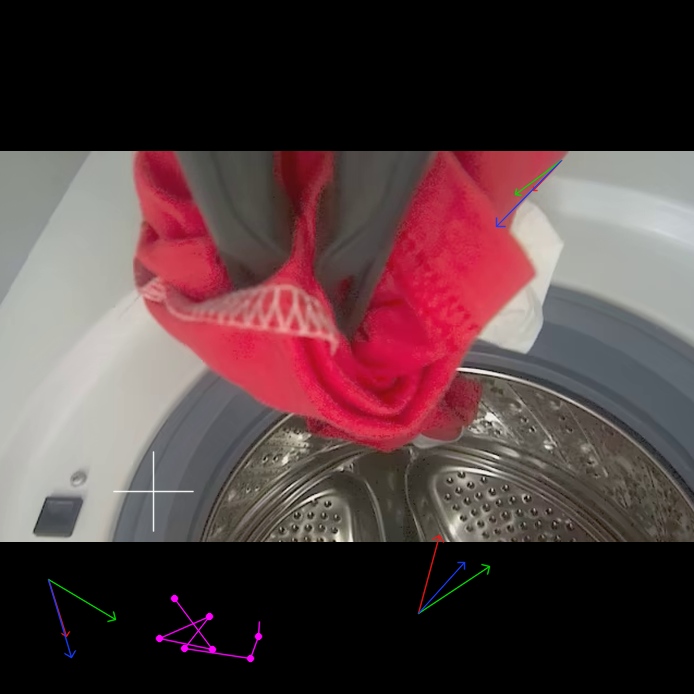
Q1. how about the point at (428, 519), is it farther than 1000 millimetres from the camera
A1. no

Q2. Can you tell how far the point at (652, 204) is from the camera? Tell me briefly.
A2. Around 340 millimetres.

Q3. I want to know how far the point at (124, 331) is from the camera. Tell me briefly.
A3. Estimated at 326 millimetres.

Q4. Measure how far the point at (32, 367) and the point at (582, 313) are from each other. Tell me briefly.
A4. Looks like 317 millimetres.

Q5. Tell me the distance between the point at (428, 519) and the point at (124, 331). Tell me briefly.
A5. That's roughly 414 millimetres.

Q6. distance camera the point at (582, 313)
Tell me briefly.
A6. It's about 310 millimetres away.

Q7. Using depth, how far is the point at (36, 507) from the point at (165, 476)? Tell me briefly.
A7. Just about 71 millimetres.

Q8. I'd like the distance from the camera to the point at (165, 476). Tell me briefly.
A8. Roughly 262 millimetres.

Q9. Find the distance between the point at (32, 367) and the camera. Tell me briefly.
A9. Roughly 301 millimetres.

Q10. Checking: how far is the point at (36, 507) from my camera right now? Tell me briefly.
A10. The depth is 256 millimetres.

